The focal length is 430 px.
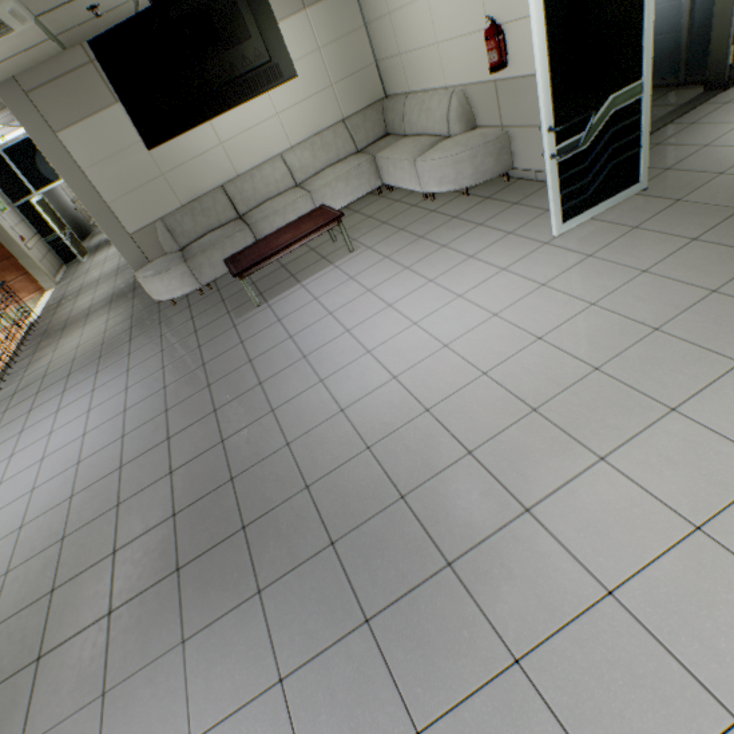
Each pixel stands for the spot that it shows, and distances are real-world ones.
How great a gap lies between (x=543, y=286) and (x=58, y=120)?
650cm

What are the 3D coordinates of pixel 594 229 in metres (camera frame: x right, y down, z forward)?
(2.09, -1.27, 4.06)

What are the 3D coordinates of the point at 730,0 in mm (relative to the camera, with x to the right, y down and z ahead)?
(3851, -3888, 4767)

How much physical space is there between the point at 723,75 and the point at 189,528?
736 cm

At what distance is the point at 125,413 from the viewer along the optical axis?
15.2 feet

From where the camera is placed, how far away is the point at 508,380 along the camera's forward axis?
3.02 meters

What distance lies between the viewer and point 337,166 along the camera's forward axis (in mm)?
6840

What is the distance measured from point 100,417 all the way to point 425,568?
4232 mm

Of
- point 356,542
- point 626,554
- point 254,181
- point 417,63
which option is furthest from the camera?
point 254,181

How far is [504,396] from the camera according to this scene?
292 centimetres

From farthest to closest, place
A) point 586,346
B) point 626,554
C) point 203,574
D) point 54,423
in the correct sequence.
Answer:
point 54,423 → point 586,346 → point 203,574 → point 626,554

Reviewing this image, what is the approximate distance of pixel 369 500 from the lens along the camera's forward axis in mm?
2667

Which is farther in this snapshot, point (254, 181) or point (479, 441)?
point (254, 181)

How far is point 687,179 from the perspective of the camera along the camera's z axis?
4118 mm

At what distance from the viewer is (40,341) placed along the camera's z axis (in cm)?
796

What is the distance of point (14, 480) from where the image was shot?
4409 millimetres

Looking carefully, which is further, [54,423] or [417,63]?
[417,63]

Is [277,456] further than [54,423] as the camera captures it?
No

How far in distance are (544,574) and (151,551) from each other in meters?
2.58

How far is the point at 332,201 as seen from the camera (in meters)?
6.73

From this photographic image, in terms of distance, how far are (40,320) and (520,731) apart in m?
11.2

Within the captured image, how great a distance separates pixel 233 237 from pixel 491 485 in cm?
542

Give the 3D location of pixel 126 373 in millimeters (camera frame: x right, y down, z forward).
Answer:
(-3132, 90, 5421)
